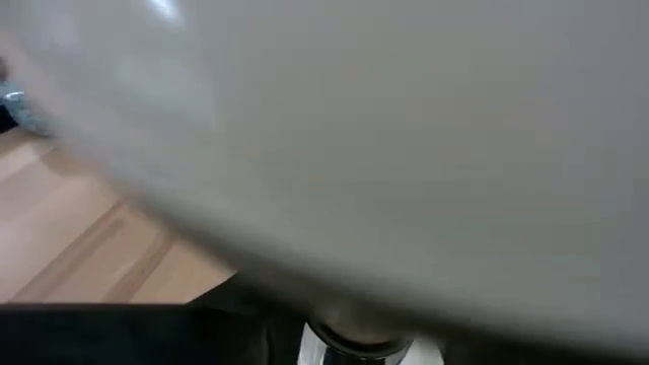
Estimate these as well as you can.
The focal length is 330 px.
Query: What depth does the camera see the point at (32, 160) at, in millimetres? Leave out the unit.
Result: 255
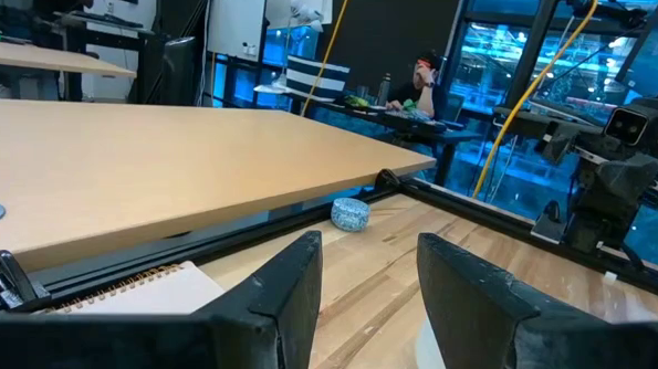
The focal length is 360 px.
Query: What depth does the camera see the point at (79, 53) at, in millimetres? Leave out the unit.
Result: 2641
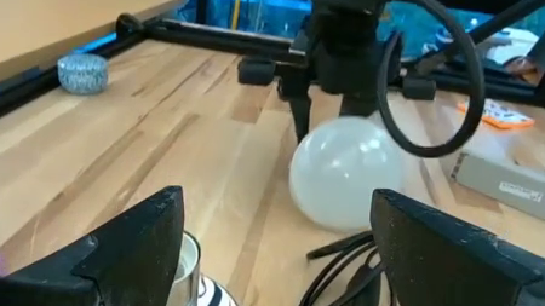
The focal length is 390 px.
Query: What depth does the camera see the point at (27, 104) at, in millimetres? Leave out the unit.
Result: 458
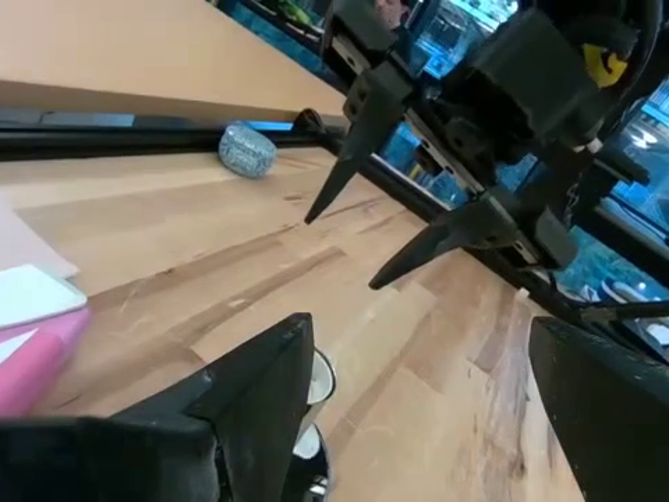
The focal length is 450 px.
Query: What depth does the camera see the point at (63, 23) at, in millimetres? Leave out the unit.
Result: 618
